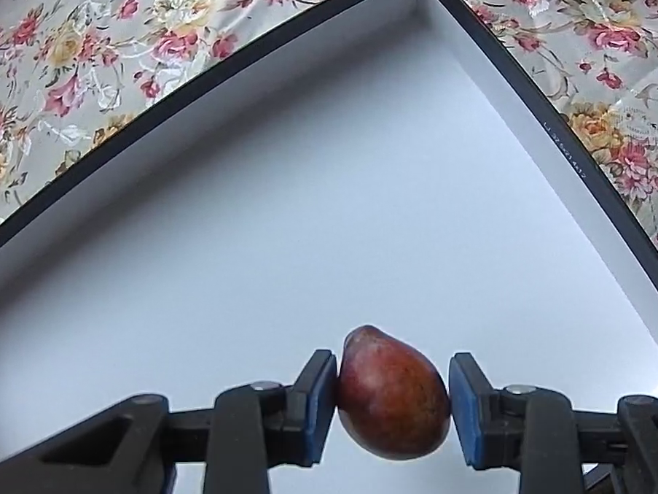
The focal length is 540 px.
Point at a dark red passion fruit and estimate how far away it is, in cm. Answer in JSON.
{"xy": [393, 395], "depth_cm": 12.9}
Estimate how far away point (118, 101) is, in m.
0.254
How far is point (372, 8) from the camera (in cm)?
23.1
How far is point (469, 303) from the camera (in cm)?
22.2
